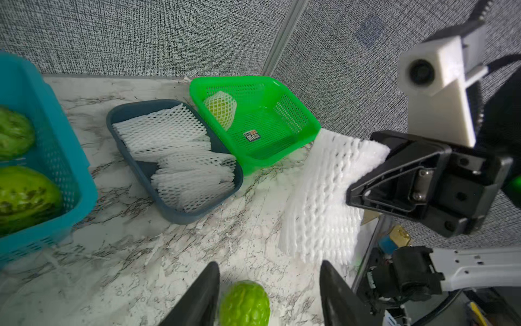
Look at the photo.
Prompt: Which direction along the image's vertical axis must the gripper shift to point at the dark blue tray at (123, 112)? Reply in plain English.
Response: Move up in the image.

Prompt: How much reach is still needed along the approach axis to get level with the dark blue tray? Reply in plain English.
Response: The dark blue tray: 27.4 cm.

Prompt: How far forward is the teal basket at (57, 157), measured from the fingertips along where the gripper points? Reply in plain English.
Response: Looks like 14.8 cm.

